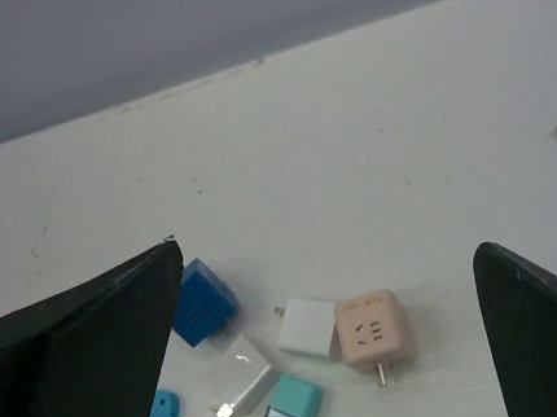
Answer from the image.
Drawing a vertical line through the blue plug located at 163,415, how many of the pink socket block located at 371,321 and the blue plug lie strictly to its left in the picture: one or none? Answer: none
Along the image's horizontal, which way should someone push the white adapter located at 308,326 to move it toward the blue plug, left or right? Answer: left
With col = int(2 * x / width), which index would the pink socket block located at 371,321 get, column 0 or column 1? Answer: column 1
